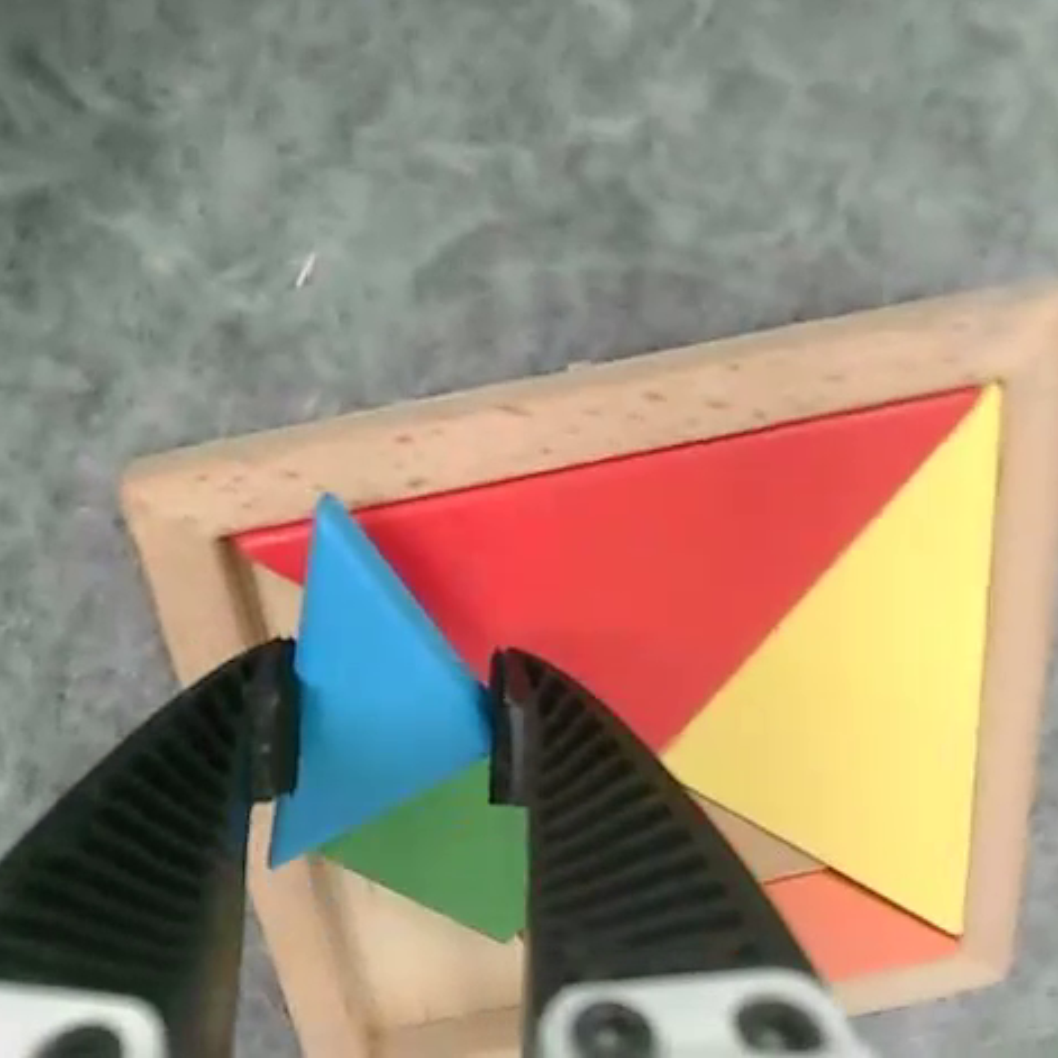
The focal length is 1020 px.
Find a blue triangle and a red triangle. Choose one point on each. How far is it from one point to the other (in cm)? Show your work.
Blue triangle: pixel (394, 708), depth ≈ 12.4 cm
Red triangle: pixel (648, 569), depth ≈ 15.3 cm
Difference in the image plane ≈ 4.1 cm
Depth difference = 15.3 - 12.4 = 2.9 cm
Distance = √(difference in the image plane² + depth difference²) = √(4.1² + 2.9²) = 5.0 cm
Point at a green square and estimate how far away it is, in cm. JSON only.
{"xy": [448, 850], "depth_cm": 16.1}
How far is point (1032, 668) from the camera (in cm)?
17.1
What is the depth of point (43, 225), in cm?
12.9
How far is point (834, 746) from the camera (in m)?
0.171
